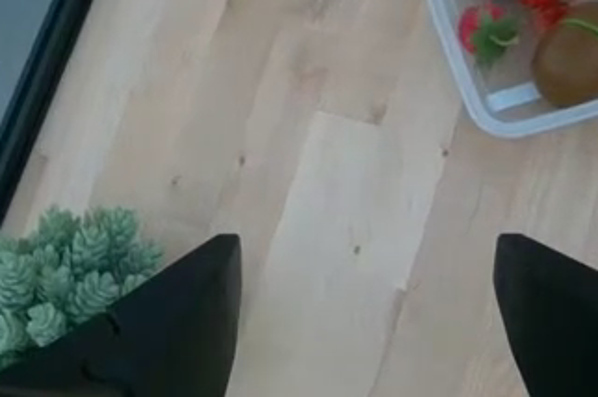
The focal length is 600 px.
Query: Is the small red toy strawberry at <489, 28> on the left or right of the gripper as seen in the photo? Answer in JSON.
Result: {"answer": "right"}
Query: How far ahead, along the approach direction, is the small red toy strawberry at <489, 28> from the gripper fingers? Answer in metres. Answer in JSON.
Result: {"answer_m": 0.281}
